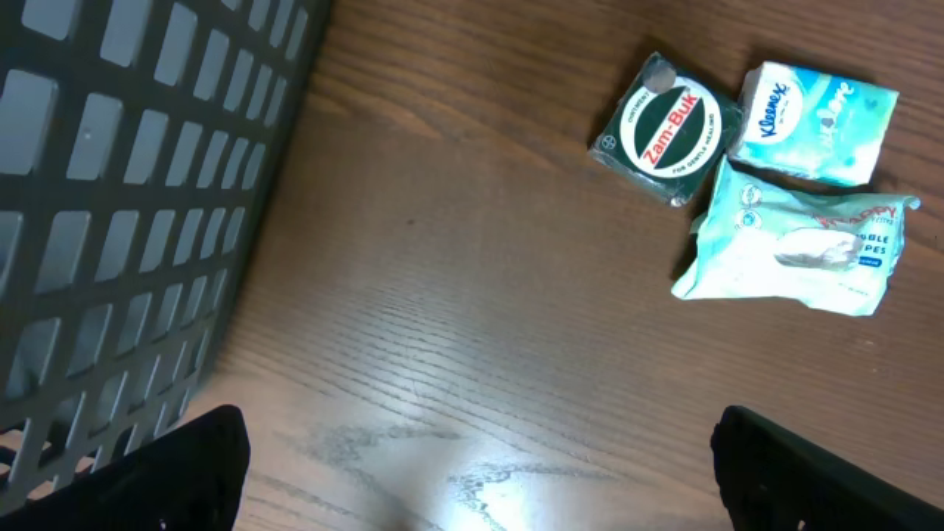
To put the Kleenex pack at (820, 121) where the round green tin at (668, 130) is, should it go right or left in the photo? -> left
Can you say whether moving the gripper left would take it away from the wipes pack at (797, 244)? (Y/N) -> Y
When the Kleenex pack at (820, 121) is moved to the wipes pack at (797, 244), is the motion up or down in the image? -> down
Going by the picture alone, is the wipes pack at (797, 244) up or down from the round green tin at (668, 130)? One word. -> down
